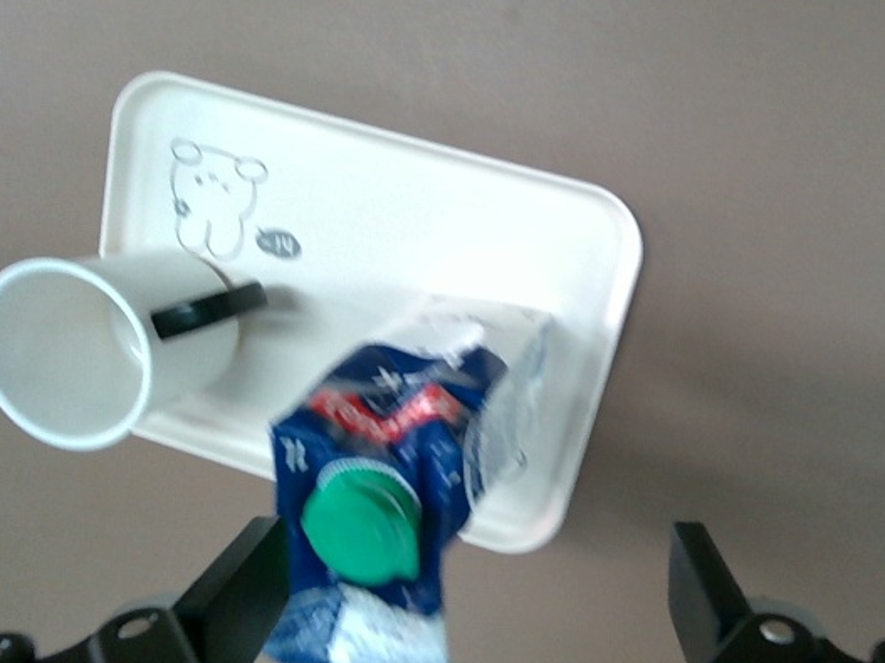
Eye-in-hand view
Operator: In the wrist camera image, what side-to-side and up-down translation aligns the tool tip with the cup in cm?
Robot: left: 23.9 and up: 1.3
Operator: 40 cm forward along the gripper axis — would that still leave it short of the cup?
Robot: no
